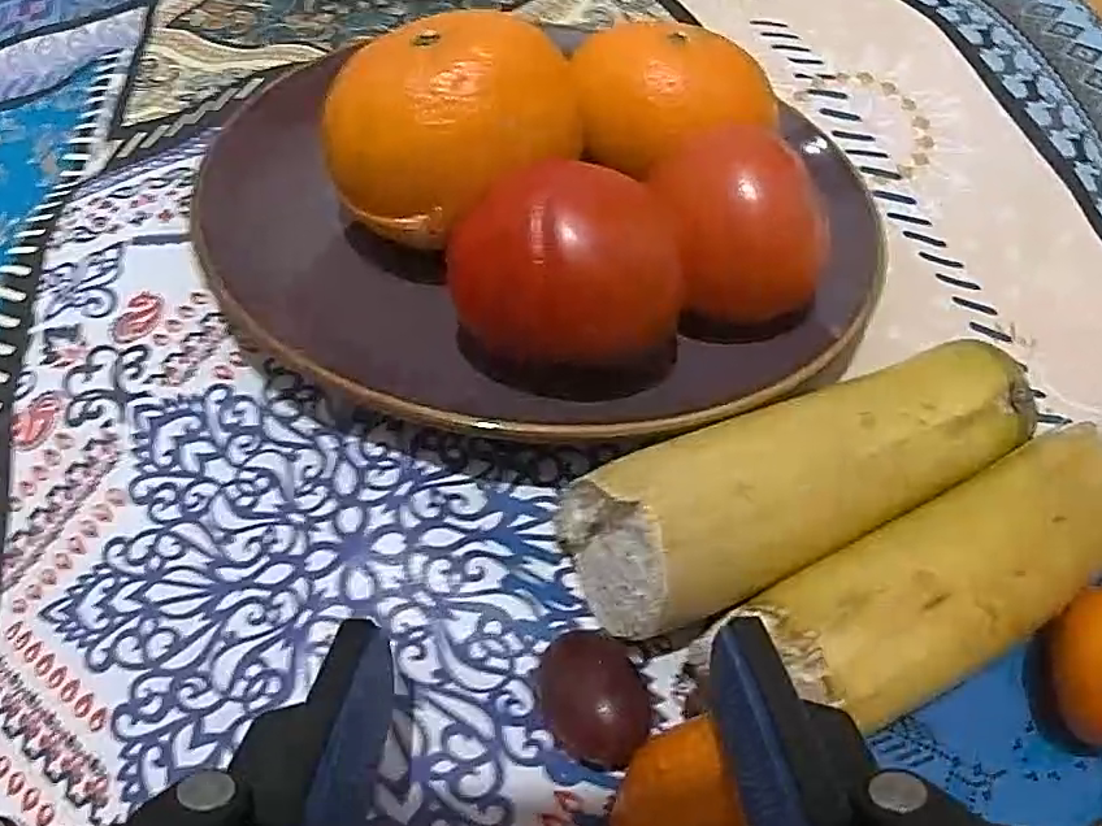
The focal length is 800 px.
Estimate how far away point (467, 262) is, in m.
0.16
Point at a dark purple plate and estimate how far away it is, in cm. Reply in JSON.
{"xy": [341, 303], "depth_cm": 18.6}
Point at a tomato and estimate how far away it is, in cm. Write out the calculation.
Location: (564, 262)
Edges: (446, 263), (677, 263)
Apparent span = 677 − 446 = 231 px
Real span ≈ 4.8 cm
Depth = focal length × real span ÷ apparent span = 800 × 4.8 ÷ 231 = 16.6 cm
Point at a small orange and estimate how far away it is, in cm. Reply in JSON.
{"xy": [463, 98], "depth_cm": 17.2}
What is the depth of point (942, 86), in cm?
25.4
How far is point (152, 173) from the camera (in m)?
0.22
